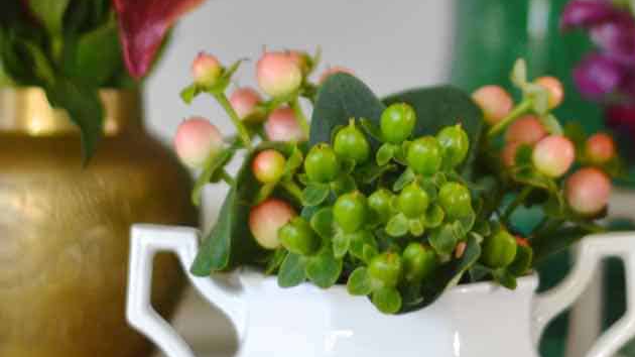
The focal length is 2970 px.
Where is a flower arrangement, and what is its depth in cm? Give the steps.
Pixel: (391, 177)
Edges: (179, 156), (607, 195)
Apparent size = sqrt((607 - 179)^2 + (195 - 156)^2) = 430 px
Real size: about 12.6 cm
Depth = focal length * real size / apparent size = 2970 * 12.6 / 430 = 87.0 cm
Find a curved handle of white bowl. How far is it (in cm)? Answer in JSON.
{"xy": [154, 322], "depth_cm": 91.8}
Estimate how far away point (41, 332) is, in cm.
95.3
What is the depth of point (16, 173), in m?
0.953
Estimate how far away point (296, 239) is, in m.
0.850
